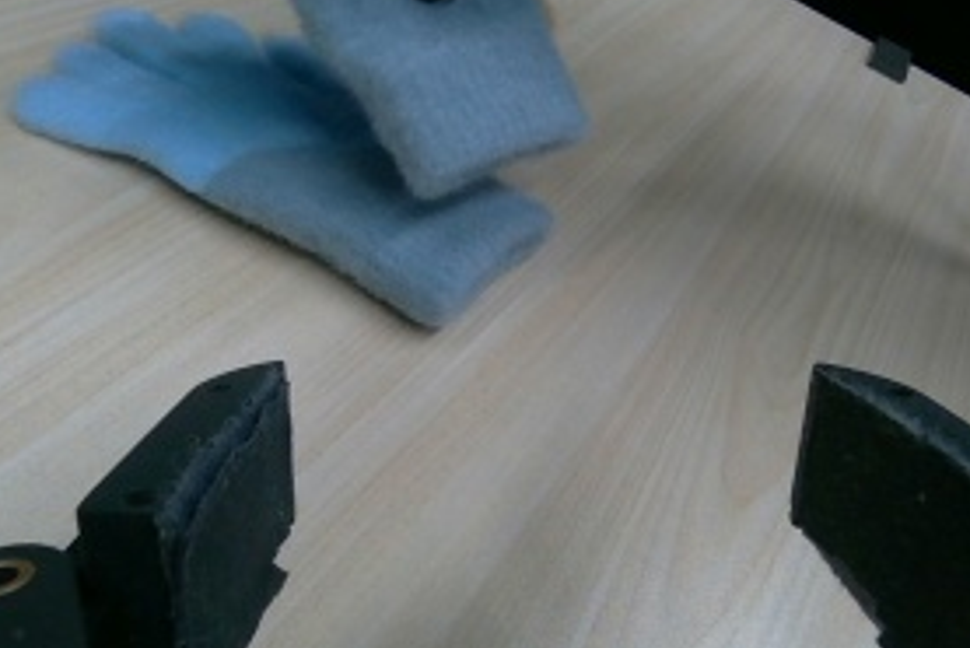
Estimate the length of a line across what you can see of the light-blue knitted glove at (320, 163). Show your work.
Actual size ≈ 13.4 cm
Opposite edges: (77, 43), (519, 262)
Apparent size = sqrt((519 - 77)^2 + (262 - 43)^2) = 493 px
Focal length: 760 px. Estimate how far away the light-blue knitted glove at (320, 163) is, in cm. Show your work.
Depth = focal length * actual size / apparent size = 760 * 13.4 / 493 = 20.7 cm
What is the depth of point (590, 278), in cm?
21.2
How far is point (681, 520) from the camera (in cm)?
16.7
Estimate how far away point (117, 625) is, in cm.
6.4
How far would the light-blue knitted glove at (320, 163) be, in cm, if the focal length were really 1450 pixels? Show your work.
Depth = focal length * actual size / apparent size = 1450 * 13.4 / 493 = 39.4 cm
